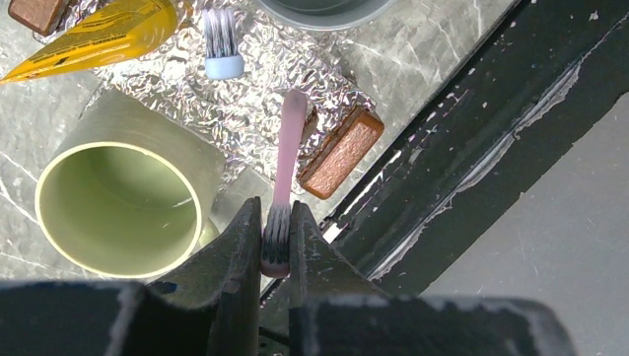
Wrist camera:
* **range delta the tray @ <276, 59> minus the pale toothbrush @ <222, 44> (inches):** 4.9
* **the surface at <270, 25> vs the surface at <500, 162> closest:** surface at <270, 25>
* **distant one of the surface at <190, 198>, the surface at <469, 332>:** surface at <190, 198>
